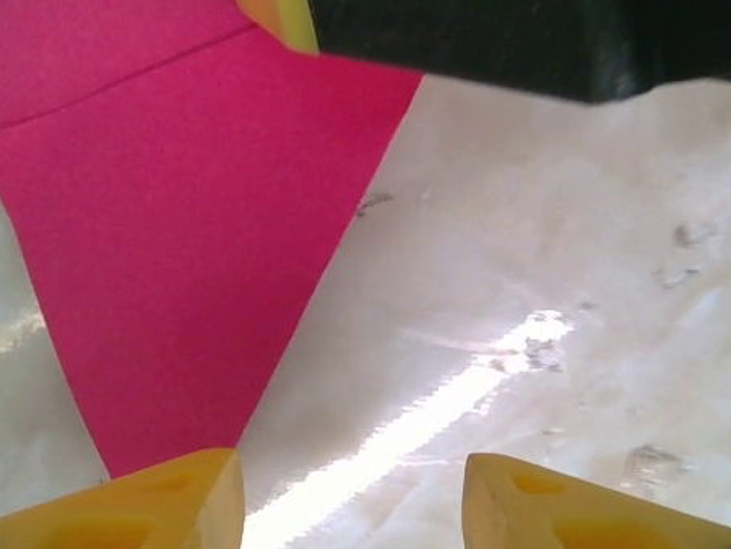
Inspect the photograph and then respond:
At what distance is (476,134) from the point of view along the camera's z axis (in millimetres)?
137

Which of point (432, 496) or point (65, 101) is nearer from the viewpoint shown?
point (65, 101)

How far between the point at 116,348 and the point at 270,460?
39mm

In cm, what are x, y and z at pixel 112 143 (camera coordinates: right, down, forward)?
(-4.8, -2.5, 11.9)

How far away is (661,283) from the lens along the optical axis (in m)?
0.152

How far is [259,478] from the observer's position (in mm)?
133

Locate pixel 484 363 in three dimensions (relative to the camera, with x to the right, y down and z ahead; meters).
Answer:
(0.026, 0.019, 0.143)

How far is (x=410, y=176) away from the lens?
0.440 ft

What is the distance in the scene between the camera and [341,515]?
0.138m

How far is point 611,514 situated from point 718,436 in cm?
10.7

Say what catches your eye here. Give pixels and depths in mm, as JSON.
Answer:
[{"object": "paper", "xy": [166, 228], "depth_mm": 123}]

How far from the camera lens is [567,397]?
0.488ft

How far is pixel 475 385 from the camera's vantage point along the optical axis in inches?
5.62

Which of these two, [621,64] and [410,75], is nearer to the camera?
[621,64]

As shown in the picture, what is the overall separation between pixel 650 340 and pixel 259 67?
0.109 metres

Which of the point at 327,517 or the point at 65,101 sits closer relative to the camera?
the point at 65,101

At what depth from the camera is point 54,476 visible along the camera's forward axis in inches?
4.84

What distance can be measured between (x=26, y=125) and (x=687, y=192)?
0.144 m
